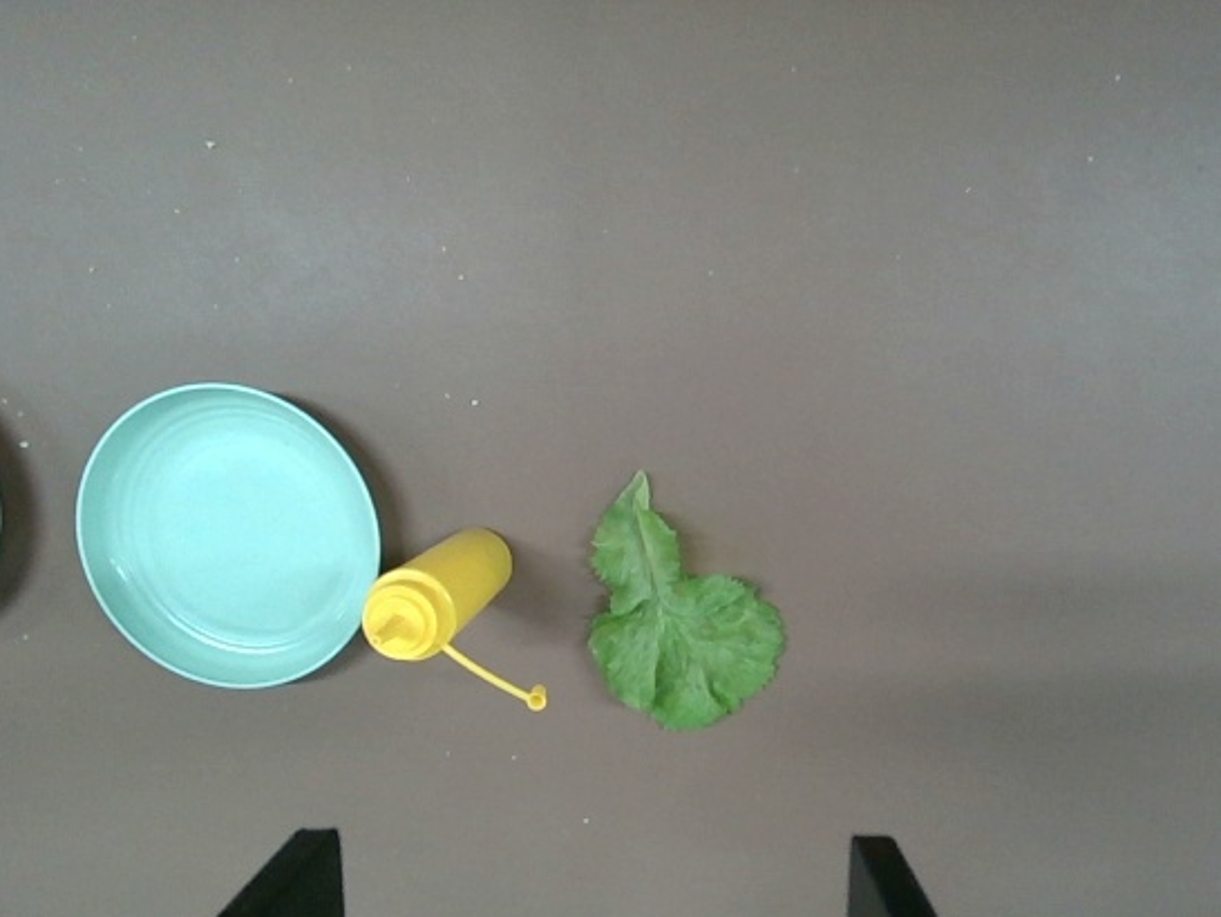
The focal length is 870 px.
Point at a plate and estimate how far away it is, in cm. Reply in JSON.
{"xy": [231, 542], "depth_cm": 57.0}
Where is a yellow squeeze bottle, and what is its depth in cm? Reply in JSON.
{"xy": [434, 593], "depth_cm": 42.9}
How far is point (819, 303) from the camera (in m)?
0.528
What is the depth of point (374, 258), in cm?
53.5
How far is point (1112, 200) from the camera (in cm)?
50.9
